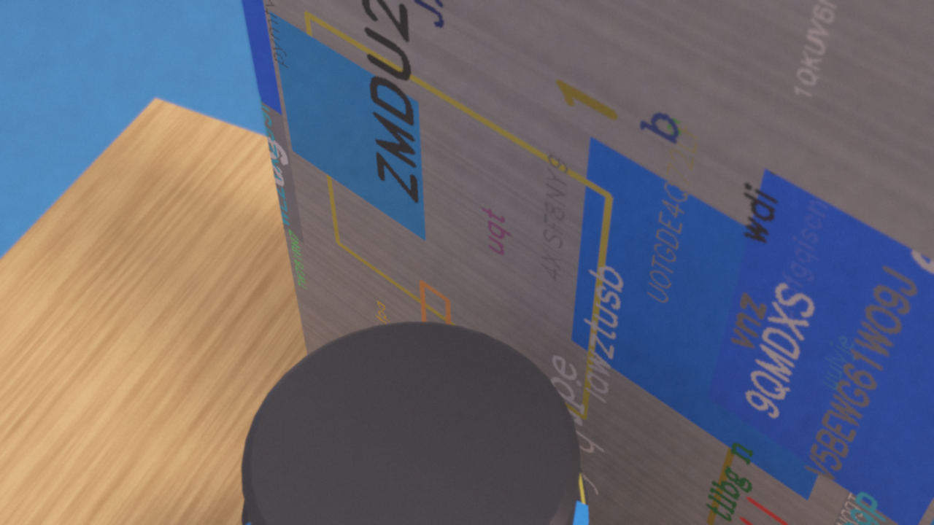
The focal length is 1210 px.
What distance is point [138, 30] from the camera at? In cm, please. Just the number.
191.2
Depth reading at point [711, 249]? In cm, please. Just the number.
21.2
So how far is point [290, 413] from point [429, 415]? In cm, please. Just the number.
2.5
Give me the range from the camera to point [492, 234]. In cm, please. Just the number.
26.0
